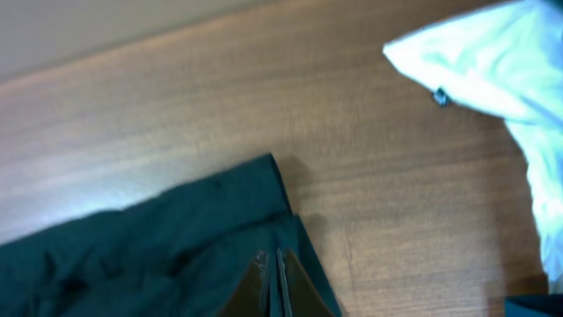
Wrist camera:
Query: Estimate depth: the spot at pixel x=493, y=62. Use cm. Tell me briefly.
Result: Depth: 26.7 centimetres.
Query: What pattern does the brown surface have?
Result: wood grain
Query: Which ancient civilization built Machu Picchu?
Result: the Inca
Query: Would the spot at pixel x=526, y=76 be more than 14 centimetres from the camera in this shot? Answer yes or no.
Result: yes
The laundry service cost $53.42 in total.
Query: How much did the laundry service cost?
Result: $53.42
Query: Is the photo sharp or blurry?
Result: somewhat blurry
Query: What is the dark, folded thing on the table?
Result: a piece of dark fabric
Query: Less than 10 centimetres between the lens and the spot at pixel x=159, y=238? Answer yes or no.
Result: no
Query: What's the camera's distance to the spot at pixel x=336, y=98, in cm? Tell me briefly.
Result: 30.3 centimetres.
